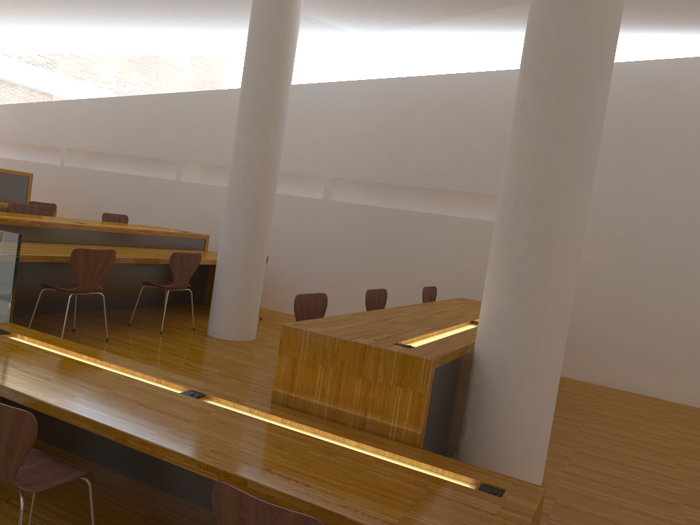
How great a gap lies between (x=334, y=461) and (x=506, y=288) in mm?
1167

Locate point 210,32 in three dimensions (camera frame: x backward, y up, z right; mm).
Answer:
(-7525, 2856, -1735)

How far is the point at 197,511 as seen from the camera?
2.96 metres

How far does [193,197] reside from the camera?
7759 mm

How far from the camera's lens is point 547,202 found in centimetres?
278

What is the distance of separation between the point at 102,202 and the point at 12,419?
6.90 m

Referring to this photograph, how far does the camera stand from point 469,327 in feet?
12.7

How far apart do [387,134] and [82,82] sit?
499 centimetres

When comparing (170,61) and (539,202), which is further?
(170,61)

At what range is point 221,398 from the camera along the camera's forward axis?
2827 mm

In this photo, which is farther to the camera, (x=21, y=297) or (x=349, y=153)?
(x=349, y=153)

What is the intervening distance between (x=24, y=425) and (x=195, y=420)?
637mm

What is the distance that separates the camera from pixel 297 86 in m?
7.11

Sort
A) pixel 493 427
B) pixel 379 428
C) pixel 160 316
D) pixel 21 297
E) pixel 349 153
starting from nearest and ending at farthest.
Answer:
pixel 379 428 < pixel 493 427 < pixel 21 297 < pixel 160 316 < pixel 349 153

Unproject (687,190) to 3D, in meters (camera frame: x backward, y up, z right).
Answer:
(-5.36, 0.64, 2.98)

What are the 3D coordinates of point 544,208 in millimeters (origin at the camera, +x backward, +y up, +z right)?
(-2782, 246, 892)

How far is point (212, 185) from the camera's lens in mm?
7633

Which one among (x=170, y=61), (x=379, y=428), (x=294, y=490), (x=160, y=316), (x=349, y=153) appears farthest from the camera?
(x=170, y=61)

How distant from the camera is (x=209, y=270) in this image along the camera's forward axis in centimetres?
698

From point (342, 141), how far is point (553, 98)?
4247 mm

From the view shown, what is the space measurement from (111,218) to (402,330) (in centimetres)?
498

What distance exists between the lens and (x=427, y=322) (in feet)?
12.0

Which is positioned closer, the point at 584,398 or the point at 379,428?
the point at 379,428
